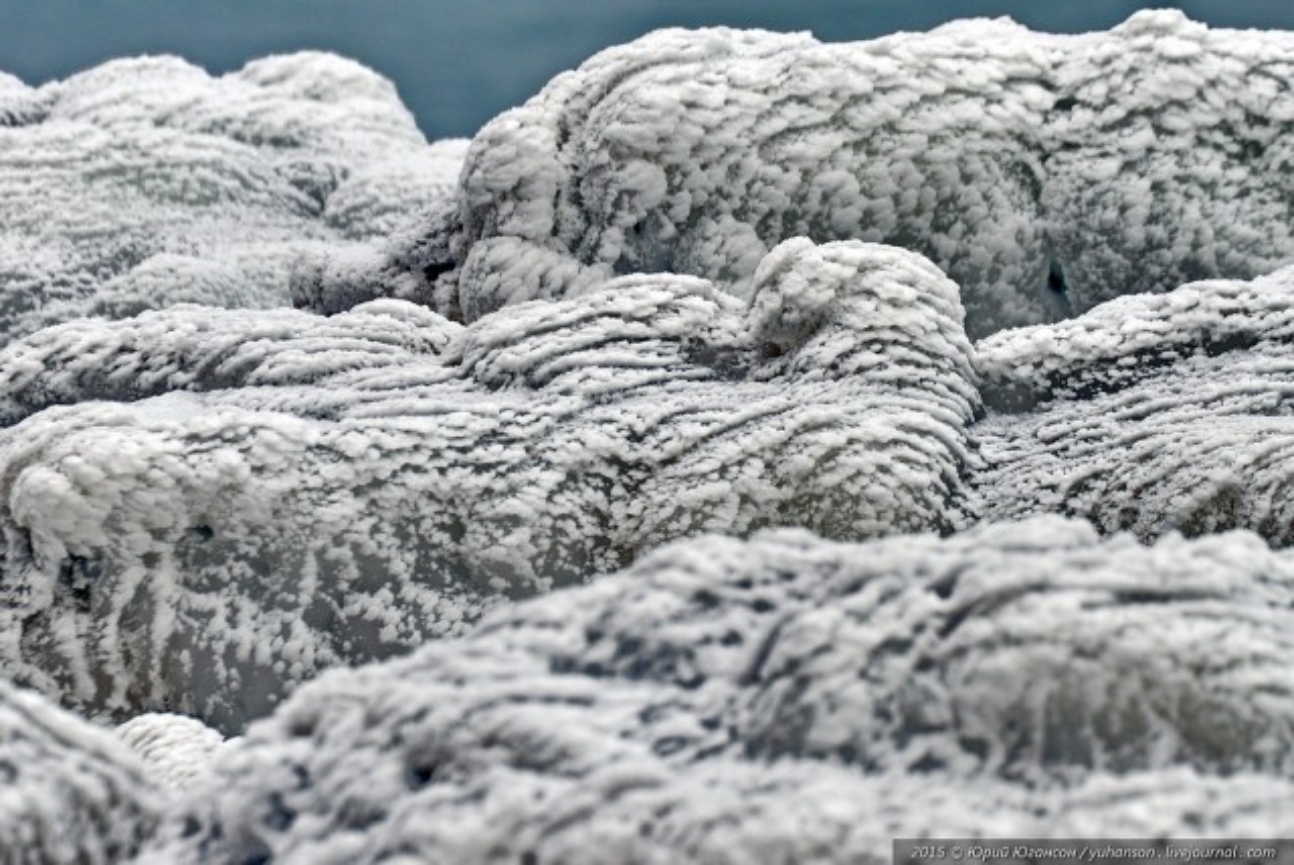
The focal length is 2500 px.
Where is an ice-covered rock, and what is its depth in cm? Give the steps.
Position in the image: (771, 160)
Endpoints: (464, 184), (1034, 144)
Apparent span = √((1034 - 464)² + (184 - 144)²) = 571 px
True span ≈ 60.0 cm
Depth = focal length × true span / apparent span = 2500 × 60.0 / 571 = 262.7 cm
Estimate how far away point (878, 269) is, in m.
2.259
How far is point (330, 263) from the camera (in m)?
3.037
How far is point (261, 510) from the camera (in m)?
2.136
